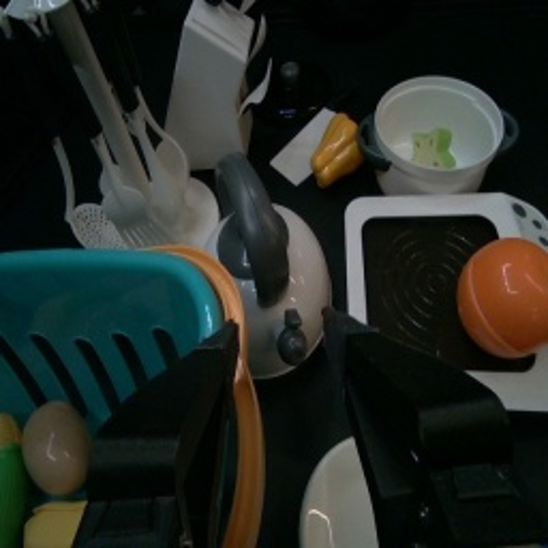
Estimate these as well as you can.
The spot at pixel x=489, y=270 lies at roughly 231mm from the camera.
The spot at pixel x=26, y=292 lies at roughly 212mm from the camera.
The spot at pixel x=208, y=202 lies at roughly 421mm from the camera.
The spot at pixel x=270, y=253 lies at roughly 224mm from the camera.
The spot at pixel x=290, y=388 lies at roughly 298mm from the camera.
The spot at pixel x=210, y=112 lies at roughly 407mm from the camera.
